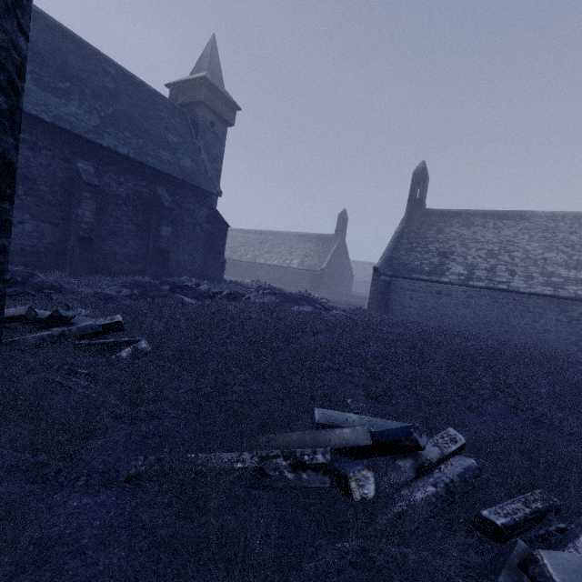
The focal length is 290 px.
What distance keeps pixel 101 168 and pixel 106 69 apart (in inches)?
284

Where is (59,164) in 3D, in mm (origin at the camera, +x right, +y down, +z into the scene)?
(-10749, -5892, 13516)

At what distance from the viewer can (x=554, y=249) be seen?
1819 cm

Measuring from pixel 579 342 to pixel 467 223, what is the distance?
34.8ft

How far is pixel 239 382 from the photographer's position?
4148 millimetres

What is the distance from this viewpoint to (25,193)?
41.5ft

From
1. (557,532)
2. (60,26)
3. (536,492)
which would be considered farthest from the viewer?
(60,26)

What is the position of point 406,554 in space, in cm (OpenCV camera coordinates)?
(71, 164, 181)

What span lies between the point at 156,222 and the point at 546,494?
19263 mm

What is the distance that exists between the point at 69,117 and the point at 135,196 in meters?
4.35

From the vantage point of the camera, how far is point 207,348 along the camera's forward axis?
523 cm

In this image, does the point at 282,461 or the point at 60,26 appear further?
the point at 60,26

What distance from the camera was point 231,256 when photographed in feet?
160

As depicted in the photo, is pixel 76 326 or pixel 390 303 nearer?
pixel 76 326

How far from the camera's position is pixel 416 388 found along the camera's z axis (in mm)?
5199

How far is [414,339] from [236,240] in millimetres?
47075

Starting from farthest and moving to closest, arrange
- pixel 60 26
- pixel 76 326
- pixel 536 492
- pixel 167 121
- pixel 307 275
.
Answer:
pixel 307 275 > pixel 167 121 > pixel 60 26 > pixel 76 326 > pixel 536 492

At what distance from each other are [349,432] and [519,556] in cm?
128

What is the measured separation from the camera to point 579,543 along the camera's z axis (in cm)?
205

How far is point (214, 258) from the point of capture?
2183 cm

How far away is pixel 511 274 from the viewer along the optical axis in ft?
57.7

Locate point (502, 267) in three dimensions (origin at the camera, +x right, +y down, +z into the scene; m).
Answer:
(13.16, -1.44, 18.11)

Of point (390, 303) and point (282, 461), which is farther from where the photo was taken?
point (390, 303)
